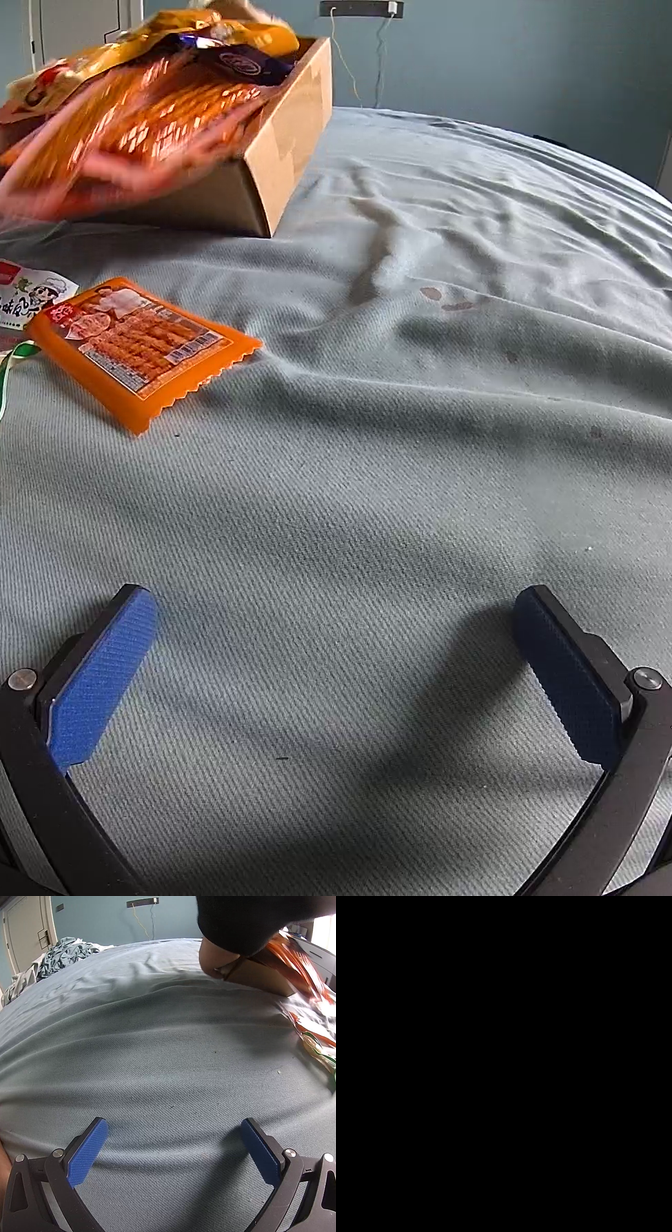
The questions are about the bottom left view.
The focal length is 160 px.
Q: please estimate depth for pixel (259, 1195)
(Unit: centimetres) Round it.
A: The depth is 6 centimetres.
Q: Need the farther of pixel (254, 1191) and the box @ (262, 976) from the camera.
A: The box @ (262, 976), it's more distant.
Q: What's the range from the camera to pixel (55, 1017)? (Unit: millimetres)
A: Around 205 millimetres.
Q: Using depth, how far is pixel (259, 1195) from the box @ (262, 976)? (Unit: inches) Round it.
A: Close to 11 inches.
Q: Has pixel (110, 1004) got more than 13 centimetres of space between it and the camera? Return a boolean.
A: True
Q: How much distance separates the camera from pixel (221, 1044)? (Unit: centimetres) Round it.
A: It's 15 centimetres away.
